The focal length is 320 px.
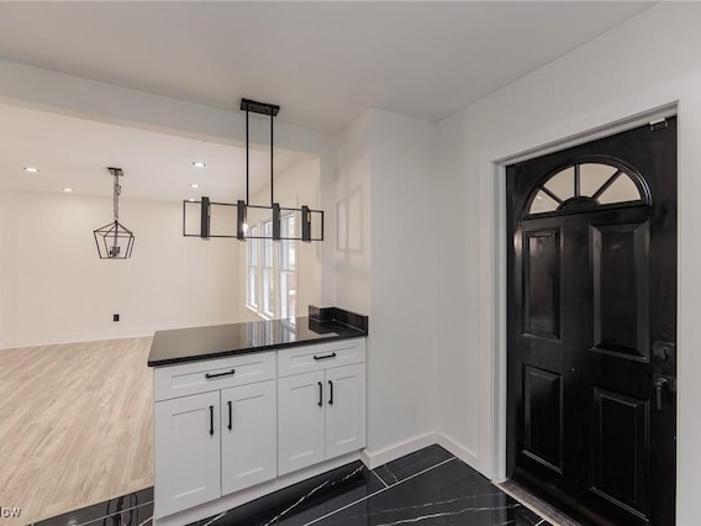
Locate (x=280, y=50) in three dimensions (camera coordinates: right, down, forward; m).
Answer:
(-0.37, -1.13, 1.70)

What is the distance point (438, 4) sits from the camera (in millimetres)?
1413

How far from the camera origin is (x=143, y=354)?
5.00 metres

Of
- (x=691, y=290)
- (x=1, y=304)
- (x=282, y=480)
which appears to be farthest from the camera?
(x=1, y=304)

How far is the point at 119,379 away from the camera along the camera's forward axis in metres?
3.95

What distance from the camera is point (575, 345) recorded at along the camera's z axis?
5.94 feet

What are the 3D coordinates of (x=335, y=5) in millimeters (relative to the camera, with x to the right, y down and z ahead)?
(-69, -1124, 1406)

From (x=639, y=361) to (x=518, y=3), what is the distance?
1729 millimetres

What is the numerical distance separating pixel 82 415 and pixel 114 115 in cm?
276

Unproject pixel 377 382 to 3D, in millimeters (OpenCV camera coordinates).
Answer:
(193, 880, 2379)

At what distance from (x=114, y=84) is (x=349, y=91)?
1494 millimetres

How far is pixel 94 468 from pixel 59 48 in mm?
2650

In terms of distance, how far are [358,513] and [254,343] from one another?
1.15m

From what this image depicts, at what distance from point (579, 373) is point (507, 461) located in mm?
830

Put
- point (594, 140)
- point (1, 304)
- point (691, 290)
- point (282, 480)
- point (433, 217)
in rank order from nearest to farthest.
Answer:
point (691, 290), point (594, 140), point (282, 480), point (433, 217), point (1, 304)

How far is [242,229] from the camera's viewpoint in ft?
7.00

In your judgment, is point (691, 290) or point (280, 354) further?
point (280, 354)

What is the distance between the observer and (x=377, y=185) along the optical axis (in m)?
2.36

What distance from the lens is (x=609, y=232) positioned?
166cm

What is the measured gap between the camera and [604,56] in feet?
5.25

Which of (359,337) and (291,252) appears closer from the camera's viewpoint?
(359,337)

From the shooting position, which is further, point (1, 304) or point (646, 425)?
point (1, 304)

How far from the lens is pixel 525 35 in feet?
5.28
